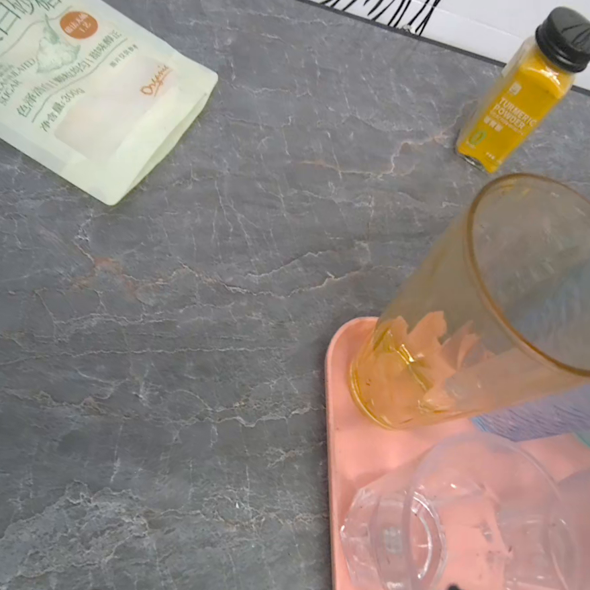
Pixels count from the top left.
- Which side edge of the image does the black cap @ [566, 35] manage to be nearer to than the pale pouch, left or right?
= right
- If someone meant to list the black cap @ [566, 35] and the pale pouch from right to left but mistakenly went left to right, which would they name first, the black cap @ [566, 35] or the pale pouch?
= the pale pouch
